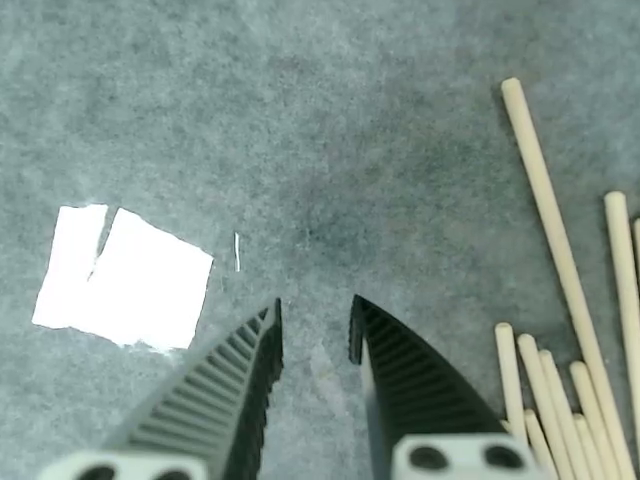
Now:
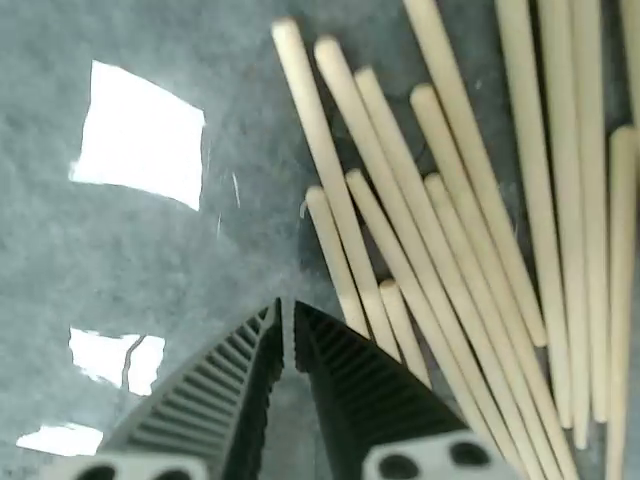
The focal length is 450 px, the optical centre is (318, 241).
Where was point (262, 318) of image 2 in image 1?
on the gripper
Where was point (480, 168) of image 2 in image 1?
[607, 408]
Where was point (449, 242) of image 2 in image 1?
[583, 456]
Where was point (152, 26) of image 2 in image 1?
[410, 315]
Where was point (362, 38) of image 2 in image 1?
[539, 328]
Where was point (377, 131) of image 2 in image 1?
[545, 383]
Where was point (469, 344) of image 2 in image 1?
out of view
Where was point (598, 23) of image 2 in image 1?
out of view
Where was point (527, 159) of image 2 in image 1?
[634, 401]
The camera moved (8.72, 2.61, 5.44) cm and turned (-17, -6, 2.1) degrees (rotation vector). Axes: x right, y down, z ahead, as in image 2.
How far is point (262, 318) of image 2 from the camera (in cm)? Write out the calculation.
Match in image 1: it moves with the camera, so can't triangulate
Depth ≈ 11.9 cm
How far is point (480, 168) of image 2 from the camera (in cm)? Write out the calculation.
Match in image 1: (607, 408)
Lens distortion: small
Without the rotation = (607, 408) rotated by (17, 6, -2.1) degrees = (662, 263)
Parallax in x = 662 − 480 = 182 px
Pixels from centre = 662 − 318 = 344 px
Depth = (focal length × move right − pixels from centre × move ahead) ÷ parallax = (450 × 8.72 − 344 × 5.44) ÷ 182 = (3924 − 1871.36) ÷ 182 = 2052.64 ÷ 182 = 11.3 cm
